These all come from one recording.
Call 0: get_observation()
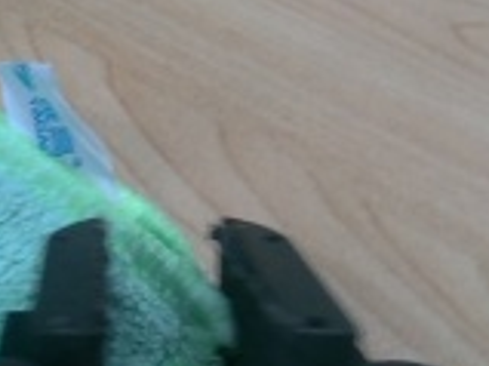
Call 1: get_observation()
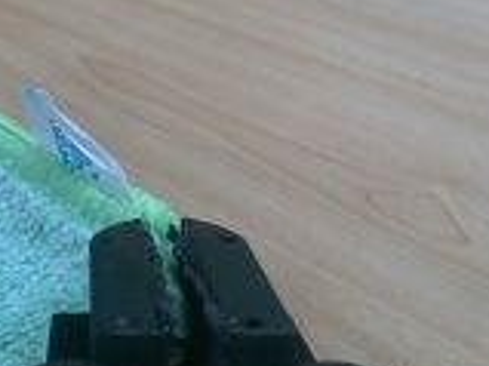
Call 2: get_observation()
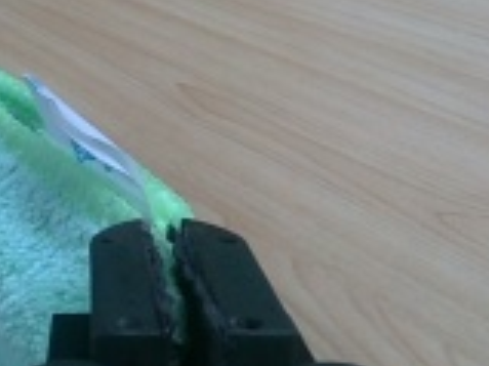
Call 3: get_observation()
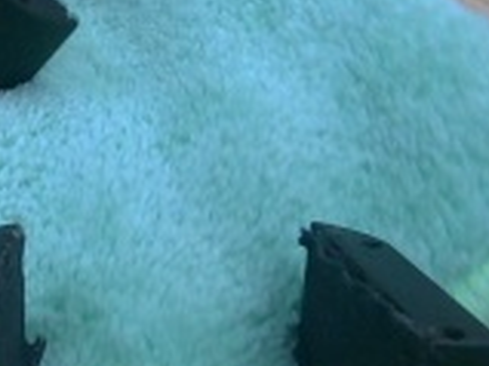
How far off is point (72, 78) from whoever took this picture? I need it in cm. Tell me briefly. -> Depth: 13.7 centimeters.
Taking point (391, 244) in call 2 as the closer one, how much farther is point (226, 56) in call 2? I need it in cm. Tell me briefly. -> Roughly 8.8 centimeters.
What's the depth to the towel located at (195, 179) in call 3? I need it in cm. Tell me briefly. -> 11.2 centimeters, roughly.
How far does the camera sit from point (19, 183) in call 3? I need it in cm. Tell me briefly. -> Maybe 11.1 centimeters.
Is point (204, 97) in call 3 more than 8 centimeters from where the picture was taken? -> yes
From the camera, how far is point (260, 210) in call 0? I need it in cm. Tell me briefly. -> It's roughly 12.5 centimeters from the lens.
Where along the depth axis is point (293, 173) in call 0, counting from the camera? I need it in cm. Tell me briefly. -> 13.0 centimeters.
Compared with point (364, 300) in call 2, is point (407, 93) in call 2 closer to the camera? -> no
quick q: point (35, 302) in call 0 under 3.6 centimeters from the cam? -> no
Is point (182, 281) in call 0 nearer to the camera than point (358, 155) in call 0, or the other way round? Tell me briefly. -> I'd say point (182, 281) in call 0.
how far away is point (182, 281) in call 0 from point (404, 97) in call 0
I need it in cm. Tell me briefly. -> Somewhere around 7.0 centimeters.
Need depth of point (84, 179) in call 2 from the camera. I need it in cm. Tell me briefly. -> It's about 10.5 centimeters away.
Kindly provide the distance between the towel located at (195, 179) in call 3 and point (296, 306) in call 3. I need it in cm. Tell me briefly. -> Around 2.7 centimeters.
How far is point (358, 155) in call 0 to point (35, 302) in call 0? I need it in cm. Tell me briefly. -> I get 7.7 centimeters.
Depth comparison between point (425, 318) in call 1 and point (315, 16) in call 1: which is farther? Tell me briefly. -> Point (315, 16) in call 1 is more distant.
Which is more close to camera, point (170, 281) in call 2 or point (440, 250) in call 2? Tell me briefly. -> Point (170, 281) in call 2 is closer to the camera.
